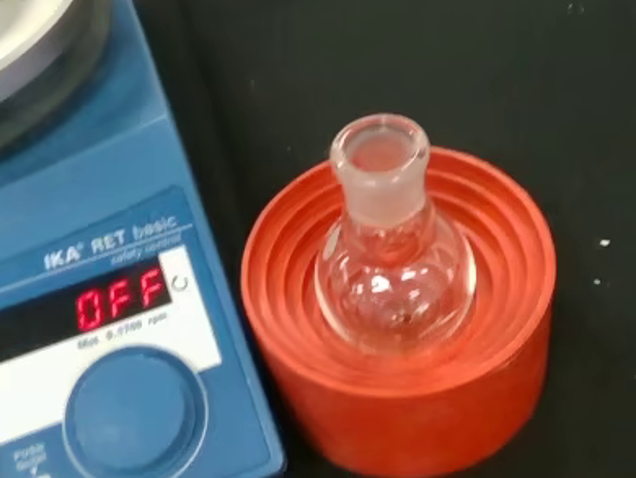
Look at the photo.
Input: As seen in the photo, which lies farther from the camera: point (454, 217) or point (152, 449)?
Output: point (454, 217)
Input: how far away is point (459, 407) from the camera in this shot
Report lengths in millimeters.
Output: 281 millimetres
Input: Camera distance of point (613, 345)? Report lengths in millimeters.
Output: 329 millimetres
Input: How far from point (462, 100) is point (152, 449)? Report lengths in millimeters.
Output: 203 millimetres
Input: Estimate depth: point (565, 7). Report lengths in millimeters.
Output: 435 millimetres
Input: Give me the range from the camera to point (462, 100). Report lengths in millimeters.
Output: 407 millimetres
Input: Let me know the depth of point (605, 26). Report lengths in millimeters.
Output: 425 millimetres
